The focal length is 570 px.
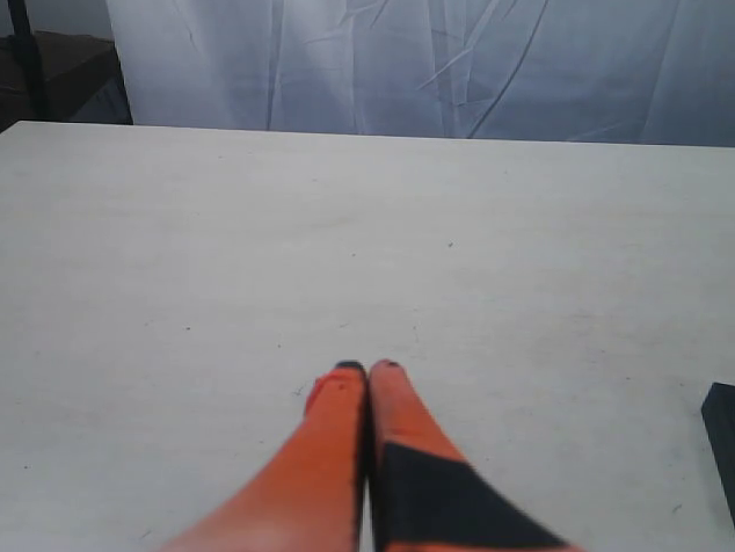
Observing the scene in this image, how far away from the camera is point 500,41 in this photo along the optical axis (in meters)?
0.732

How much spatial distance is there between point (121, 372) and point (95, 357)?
0.024 metres

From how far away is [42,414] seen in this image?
0.329m

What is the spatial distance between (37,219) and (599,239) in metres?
0.487

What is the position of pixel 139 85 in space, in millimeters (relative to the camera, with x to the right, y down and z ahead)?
(-301, -252, 748)

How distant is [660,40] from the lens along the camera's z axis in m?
0.716

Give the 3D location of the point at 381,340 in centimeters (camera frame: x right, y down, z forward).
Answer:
(1.0, 4.3, 38.7)

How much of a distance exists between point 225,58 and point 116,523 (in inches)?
24.09

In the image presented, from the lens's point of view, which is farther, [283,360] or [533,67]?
[533,67]

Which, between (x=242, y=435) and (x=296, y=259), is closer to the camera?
(x=242, y=435)

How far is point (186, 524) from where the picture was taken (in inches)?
11.07

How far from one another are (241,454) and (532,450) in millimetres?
159

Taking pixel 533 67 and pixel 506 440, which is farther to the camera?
pixel 533 67

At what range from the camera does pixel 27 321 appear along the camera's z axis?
0.390 m

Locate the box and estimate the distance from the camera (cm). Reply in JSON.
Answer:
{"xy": [723, 433], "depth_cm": 31.8}

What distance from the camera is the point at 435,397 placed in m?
0.350

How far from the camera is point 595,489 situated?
304 millimetres

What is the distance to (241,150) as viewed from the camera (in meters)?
0.624
